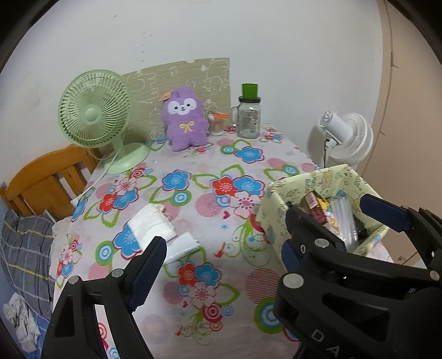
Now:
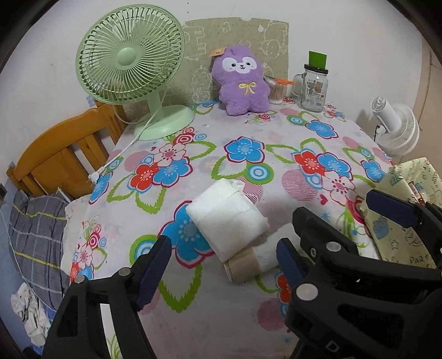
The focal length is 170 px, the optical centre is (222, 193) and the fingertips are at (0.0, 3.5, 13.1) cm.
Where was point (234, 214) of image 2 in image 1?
[151, 226]
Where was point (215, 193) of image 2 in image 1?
[143, 213]
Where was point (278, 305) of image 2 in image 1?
[176, 286]
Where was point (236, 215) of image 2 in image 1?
[152, 226]
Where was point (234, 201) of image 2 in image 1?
[152, 218]
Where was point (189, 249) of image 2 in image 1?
[129, 248]
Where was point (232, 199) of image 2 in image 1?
[152, 216]
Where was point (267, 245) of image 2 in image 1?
[172, 246]
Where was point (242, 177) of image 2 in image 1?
[168, 201]
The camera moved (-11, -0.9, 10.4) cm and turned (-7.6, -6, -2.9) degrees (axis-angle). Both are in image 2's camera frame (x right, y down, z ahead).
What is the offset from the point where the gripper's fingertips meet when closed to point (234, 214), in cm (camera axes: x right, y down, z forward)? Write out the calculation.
In image 1: (151, 226)
Lens distortion: too large to triangulate
Estimated depth ≈ 19.1 cm
Right of the camera = (x - centre x) · depth / focal length = (234 - 222) · 19.1 / 170 = 1.3 cm
Down from the camera = (y - centre y) · depth / focal length = (214 - 193) · 19.1 / 170 = 2.4 cm
From the fingertips = (right, down, depth) - fingertips = (1.3, 2.4, 19.1) - (0.0, 3.5, 13.1) = (1.3, -1.1, 6.0) cm
Would closing now pinch that exact spot? no
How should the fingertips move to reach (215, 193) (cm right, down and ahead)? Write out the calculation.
In image 1: (143, 213)
Lens distortion: too large to triangulate
Estimated depth ≈ 21.1 cm
Right of the camera ≈ -1.0 cm
Down from the camera ≈ 0.1 cm
From the fingertips = (right, down, depth) - fingertips = (-1.0, 0.1, 21.1) - (0.0, 3.5, 13.1) = (-1.0, -3.4, 8.0) cm
Would closing now pinch that exact spot? no
